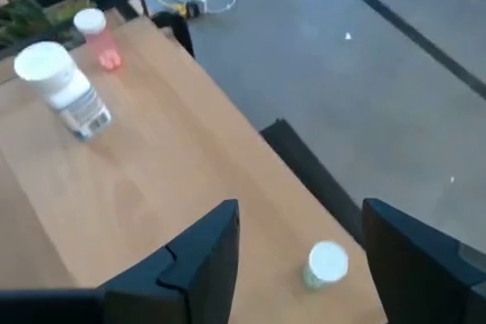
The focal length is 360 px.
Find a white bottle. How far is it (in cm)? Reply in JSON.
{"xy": [45, 66], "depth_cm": 27.4}
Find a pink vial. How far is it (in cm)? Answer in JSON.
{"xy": [89, 20], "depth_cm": 32.6}
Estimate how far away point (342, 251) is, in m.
0.243
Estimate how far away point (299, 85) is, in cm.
165.4
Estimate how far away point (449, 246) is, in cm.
7.3
